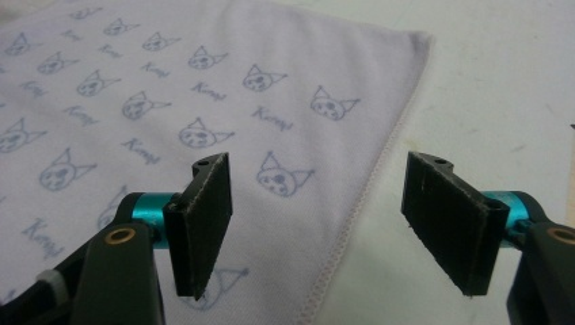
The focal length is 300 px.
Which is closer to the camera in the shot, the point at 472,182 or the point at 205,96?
the point at 472,182

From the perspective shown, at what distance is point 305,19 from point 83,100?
0.597ft

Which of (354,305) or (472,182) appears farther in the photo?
(472,182)

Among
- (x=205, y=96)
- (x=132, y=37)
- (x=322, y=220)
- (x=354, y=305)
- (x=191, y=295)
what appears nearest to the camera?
(x=191, y=295)

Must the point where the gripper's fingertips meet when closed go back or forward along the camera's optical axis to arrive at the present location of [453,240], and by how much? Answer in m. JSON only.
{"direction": "back", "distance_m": 0.036}

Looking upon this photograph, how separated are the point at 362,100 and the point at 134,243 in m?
0.156

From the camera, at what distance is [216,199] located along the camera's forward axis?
9.0cm

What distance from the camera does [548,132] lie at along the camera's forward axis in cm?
16.1

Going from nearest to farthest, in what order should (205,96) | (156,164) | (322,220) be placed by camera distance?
(322,220)
(156,164)
(205,96)

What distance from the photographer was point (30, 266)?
5.22 inches

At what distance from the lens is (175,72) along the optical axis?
0.217m

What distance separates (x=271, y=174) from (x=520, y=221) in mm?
107

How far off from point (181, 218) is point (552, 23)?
0.970 feet

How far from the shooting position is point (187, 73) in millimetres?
215

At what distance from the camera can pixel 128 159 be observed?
16.6 centimetres

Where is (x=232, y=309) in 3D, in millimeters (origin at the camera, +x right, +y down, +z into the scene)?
(-22, 59, 117)

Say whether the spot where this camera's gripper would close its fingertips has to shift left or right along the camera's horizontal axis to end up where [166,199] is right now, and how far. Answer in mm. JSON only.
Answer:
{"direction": "left", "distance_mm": 41}

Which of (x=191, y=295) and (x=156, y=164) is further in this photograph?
(x=156, y=164)

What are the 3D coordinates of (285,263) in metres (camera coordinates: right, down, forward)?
(-0.001, 0.044, 0.127)

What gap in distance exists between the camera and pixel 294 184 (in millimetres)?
150

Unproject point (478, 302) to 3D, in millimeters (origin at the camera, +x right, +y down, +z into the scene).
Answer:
(74, 55, 113)

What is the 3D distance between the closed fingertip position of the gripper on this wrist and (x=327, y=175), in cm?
4.2

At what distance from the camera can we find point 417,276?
120 mm

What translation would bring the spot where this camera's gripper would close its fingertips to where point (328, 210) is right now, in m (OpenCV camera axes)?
(0.011, 0.017, 0.028)

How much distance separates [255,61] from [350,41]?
75 mm

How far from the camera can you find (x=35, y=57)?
24.6cm

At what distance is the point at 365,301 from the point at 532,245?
2.75 inches
